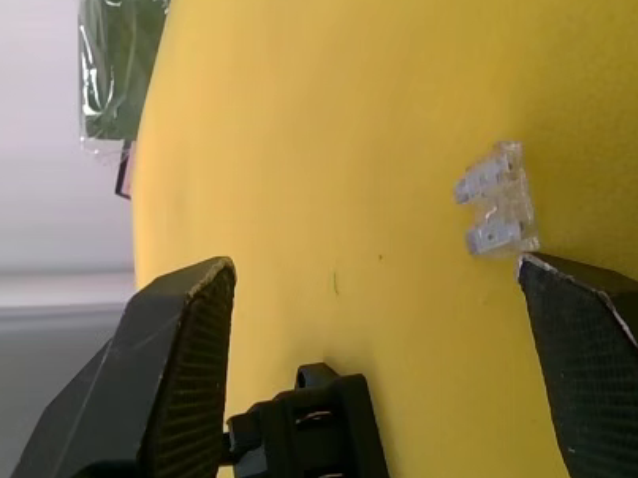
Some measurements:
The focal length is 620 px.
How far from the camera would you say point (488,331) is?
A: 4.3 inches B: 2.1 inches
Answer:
A
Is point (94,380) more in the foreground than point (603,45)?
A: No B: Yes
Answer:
B
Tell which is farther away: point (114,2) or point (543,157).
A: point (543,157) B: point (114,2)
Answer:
B
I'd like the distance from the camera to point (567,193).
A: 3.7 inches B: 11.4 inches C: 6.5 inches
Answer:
A
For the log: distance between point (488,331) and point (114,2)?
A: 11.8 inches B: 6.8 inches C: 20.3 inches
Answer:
C
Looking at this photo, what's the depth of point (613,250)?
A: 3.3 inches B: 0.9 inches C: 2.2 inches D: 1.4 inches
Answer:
A
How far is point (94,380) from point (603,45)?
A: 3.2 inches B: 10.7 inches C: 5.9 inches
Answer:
A
